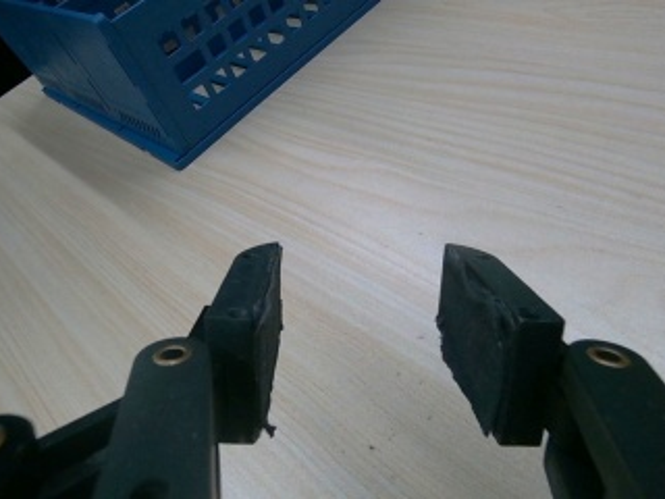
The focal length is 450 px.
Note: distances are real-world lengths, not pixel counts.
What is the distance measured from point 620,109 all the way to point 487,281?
19.2 centimetres

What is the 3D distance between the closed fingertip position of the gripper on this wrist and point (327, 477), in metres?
0.081

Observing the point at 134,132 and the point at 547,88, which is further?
the point at 134,132

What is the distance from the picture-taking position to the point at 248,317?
72mm

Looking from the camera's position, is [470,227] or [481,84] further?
[481,84]

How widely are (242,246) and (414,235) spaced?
0.086 meters

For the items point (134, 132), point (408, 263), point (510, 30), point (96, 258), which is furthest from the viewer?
point (134, 132)

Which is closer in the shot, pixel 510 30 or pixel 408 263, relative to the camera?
pixel 408 263

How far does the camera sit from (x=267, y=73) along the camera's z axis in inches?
12.03

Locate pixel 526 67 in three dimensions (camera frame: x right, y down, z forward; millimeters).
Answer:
(110, -103, 257)

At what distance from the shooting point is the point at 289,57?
1.034ft

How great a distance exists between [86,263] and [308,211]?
0.132 metres

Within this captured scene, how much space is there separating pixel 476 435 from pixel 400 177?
12.7 centimetres

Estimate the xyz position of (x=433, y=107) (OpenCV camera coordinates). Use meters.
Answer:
(0.057, -0.081, 0.257)

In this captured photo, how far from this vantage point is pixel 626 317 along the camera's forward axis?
0.159 m

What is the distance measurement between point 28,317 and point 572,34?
0.344m

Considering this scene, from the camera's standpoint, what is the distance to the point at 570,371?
0.067m

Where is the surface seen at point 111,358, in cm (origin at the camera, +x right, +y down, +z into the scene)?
(-10.2, 5.0, 20.5)

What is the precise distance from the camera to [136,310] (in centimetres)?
22.0

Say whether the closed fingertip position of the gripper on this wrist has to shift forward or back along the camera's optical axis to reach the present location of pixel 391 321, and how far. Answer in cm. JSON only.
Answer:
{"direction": "forward", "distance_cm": 6.9}

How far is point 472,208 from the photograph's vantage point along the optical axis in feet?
0.674

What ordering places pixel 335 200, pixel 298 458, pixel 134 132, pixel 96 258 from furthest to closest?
pixel 134 132
pixel 96 258
pixel 335 200
pixel 298 458

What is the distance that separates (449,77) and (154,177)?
0.631 ft

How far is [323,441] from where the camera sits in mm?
159

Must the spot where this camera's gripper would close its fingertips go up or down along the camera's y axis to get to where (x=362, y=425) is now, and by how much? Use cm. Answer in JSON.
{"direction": "down", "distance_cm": 5.5}

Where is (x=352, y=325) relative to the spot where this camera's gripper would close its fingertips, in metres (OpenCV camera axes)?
(0.002, 0.024, 0.072)

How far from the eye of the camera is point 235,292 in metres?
0.079
